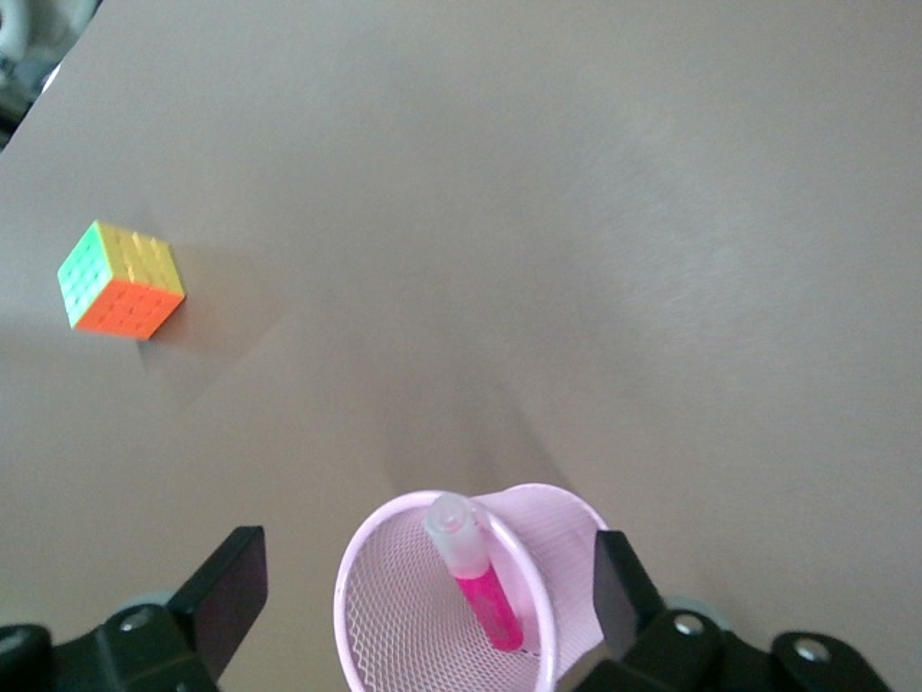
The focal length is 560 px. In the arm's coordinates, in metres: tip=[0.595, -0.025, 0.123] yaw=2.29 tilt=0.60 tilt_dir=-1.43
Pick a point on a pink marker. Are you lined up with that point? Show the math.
Pink marker: at (486, 591)
Where the gripper would land if lowered vertically: (471, 553)
Error right in the image ≈ -0.010 m, after correcting for the viewing angle (in raw pixels, the point is right of the landing spot)
Error up in the image ≈ -0.018 m
Image right, in the arm's axes = (cos(yaw), sin(yaw)) = (cos(2.29), sin(2.29)) = (-0.659, 0.752)
Image up, in the arm's axes = (-sin(yaw), cos(yaw)) = (-0.752, -0.659)
Move = error right × image right + error up × image up = -0.010 × (-0.659, 0.752) + (-0.018) × (-0.752, -0.659) = (0.020, 0.004) m
New position = tip + move = (0.595, -0.025) + (0.020, 0.004) = (0.615, -0.021) m
Length of the move = √(0.020² + 0.004²) = 0.02040 m
Lined up (within 0.02 m)? 0.02040 ≥ 0.02, so no
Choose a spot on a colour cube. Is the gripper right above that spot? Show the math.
Colour cube: at (121, 280)
Where the gripper would land if lowered vertically: (471, 553)
Error right in the image ≈ -0.306 m
Error up in the image ≈ 0.168 m
Image right, in the arm's axes = (cos(yaw), sin(yaw)) = (cos(2.29), sin(2.29)) = (-0.659, 0.752)
Image up, in the arm's axes = (-sin(yaw), cos(yaw)) = (-0.752, -0.659)
Move = error right × image right + error up × image up = -0.306 × (-0.659, 0.752) + 0.168 × (-0.752, -0.659) = (0.075, -0.341) m
New position = tip + move = (0.595, -0.025) + (0.075, -0.341) = (0.670, -0.366) m
Length of the move = √(0.075² + (-0.341)²) = 0.349 m
Lined up (within 0.02 m)? 0.349 ≥ 0.02, so no
